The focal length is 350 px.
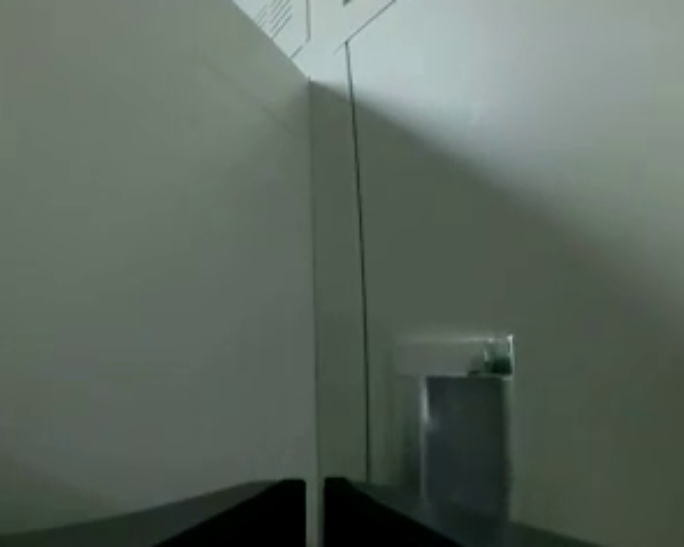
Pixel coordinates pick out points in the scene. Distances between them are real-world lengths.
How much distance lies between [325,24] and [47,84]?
13.9 cm

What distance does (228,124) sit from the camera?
0.418 ft

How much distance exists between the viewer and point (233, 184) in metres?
0.126

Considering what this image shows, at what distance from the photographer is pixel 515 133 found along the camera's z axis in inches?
3.36

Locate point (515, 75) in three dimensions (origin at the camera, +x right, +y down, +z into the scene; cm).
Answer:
(4.8, -5.5, 8.7)

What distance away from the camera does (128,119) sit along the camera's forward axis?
0.101 meters

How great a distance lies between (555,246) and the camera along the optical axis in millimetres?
75

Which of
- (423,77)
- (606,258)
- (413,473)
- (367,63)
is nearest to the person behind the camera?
(606,258)

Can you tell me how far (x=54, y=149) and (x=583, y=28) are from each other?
0.485 ft

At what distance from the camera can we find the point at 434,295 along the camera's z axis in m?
0.096

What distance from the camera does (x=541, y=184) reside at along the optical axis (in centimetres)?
7.9

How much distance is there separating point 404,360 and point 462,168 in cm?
5.8

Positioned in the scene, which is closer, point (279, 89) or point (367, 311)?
point (367, 311)

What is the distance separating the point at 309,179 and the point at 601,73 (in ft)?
0.368

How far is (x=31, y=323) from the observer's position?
7.4cm

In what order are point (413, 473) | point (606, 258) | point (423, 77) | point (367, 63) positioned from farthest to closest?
point (367, 63) > point (423, 77) > point (413, 473) > point (606, 258)

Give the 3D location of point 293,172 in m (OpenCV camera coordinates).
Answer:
(-0.020, -0.043, 0.146)

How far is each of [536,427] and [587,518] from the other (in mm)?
23

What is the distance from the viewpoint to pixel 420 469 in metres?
0.090

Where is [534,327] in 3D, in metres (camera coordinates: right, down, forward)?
(0.044, 0.012, 0.075)

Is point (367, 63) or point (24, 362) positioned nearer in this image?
point (24, 362)

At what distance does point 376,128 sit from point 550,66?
0.062 meters

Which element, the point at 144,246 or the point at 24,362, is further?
the point at 144,246
